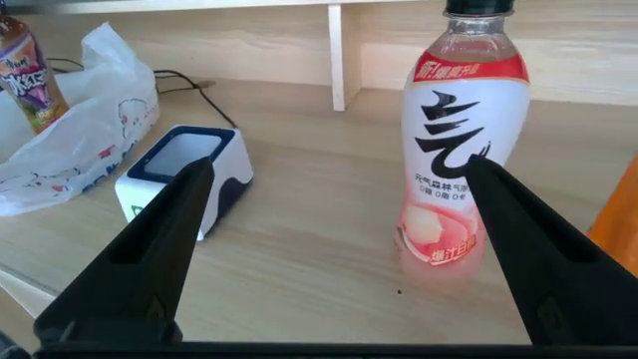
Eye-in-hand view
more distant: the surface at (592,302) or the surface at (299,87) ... surface at (299,87)
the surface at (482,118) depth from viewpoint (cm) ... 14.6
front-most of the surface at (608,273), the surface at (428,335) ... surface at (608,273)
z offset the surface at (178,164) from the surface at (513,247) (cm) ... 23.4
